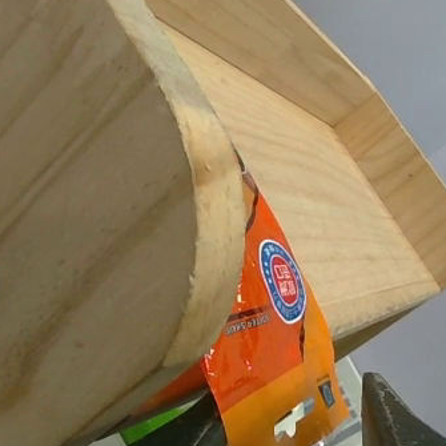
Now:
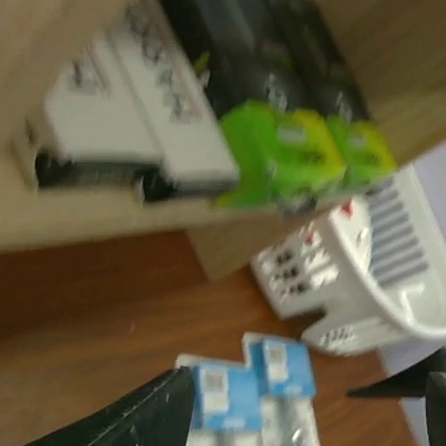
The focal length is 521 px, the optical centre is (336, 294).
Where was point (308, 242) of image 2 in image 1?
hidden
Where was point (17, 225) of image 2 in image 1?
out of view
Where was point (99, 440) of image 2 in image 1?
on the gripper
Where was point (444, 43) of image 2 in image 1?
hidden
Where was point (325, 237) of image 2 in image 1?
hidden
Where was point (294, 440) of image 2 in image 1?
out of view
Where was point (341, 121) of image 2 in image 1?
hidden
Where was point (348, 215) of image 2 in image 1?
hidden
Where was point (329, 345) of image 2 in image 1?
out of view
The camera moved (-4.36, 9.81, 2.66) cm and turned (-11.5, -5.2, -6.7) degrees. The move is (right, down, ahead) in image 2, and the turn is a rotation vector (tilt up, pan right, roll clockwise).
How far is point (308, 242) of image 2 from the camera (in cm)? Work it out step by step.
Match in image 1: hidden, so can't triangulate
Estimated depth ~ 62.9 cm
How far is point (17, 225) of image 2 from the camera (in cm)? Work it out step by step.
Match in image 1: out of view, so can't triangulate
Estimated depth ~ 22.6 cm
